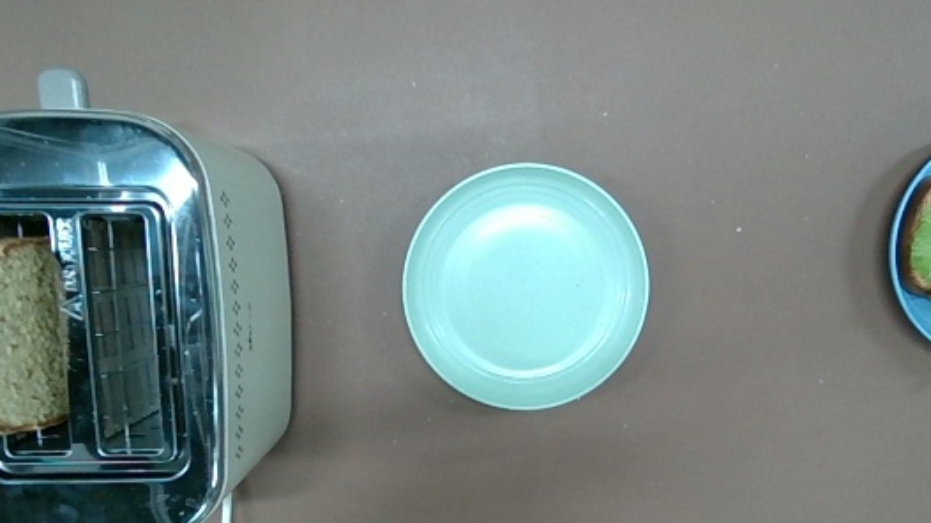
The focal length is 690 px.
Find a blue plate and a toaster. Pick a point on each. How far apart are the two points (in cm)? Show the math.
Blue plate: pixel (525, 276), depth ≈ 56.9 cm
Toaster: pixel (161, 221), depth ≈ 38.0 cm
Difference in the image plane ≈ 21.0 cm
Depth difference = 56.9 − 38.0 = 18.9 cm
Total distance = √(difference in the image plane² + depth difference²) = √(21.0² + 18.9²) = 28.3 cm
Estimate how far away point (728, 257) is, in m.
0.582
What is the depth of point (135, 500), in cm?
40.0
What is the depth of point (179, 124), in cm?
54.4
